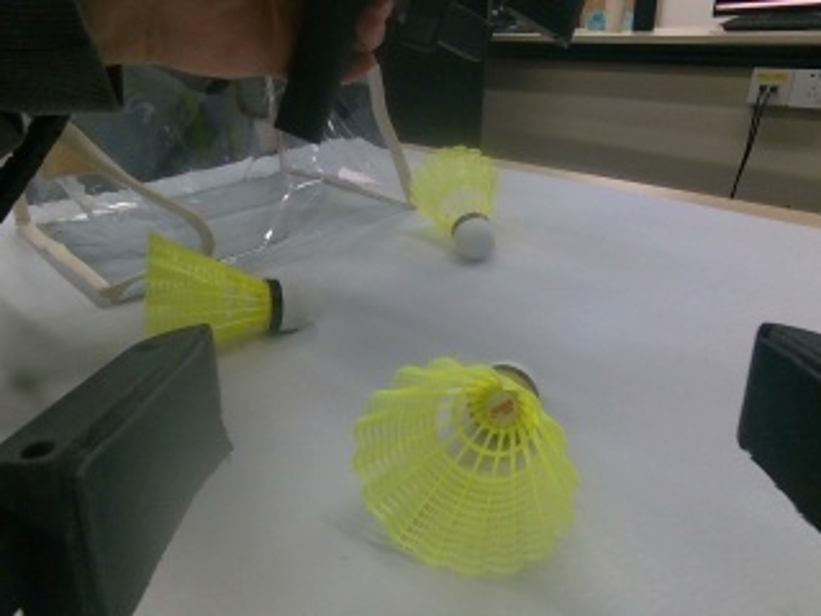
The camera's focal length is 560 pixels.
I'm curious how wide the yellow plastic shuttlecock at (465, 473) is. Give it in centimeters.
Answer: Roughly 6.4 centimeters.
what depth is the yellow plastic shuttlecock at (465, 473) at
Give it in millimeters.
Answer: The depth is 188 millimeters.
